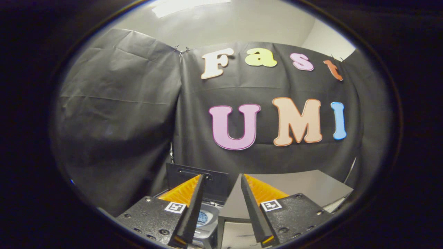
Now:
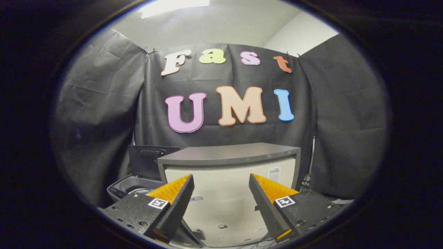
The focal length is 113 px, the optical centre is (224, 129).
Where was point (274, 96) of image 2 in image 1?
[331, 110]
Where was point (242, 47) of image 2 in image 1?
[288, 47]
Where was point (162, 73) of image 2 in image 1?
[202, 76]
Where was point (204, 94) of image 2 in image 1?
[258, 107]
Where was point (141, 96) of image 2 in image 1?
[179, 103]
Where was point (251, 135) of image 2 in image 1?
[304, 155]
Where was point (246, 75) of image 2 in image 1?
[302, 83]
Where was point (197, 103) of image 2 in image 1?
[248, 117]
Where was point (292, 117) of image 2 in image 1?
[344, 135]
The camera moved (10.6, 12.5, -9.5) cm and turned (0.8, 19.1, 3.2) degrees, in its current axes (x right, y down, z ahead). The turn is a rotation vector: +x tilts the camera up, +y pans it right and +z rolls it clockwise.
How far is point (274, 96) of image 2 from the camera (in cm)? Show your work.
In image 1: (331, 110)
Lens distortion: too large to triangulate
Depth by eye: about 77.1 cm
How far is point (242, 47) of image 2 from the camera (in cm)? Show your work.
In image 1: (288, 47)
Lens distortion: too large to triangulate
Depth by eye: about 83.9 cm
